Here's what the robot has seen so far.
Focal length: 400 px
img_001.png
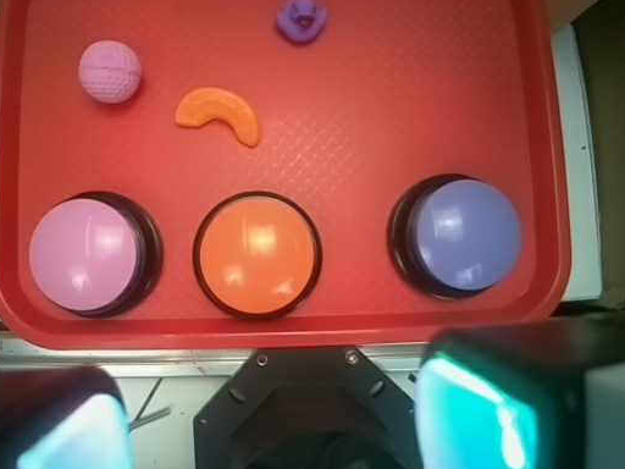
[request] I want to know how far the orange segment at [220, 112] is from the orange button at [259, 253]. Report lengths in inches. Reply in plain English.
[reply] Taking depth into account, the orange segment at [220, 112] and the orange button at [259, 253] are 4.0 in apart.
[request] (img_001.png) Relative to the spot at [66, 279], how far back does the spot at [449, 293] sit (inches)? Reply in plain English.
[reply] Seen from the camera, the spot at [449, 293] lies further off than the spot at [66, 279] by about 1.6 in.
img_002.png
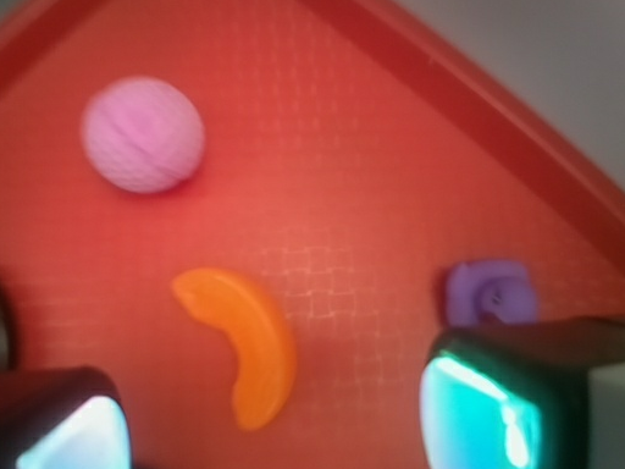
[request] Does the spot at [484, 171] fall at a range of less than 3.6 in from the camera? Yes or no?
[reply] no
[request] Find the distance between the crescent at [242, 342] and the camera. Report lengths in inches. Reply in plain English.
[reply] The z-distance from the camera to the crescent at [242, 342] is 5.2 in.
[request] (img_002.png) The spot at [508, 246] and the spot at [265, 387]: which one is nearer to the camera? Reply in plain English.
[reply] Looking at the spot at [508, 246] and the spot at [265, 387], what sits nearer the lens is the spot at [265, 387].
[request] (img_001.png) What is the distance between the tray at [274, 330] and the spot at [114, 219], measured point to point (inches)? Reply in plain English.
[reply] The tray at [274, 330] and the spot at [114, 219] sit about 4.9 in from each other.
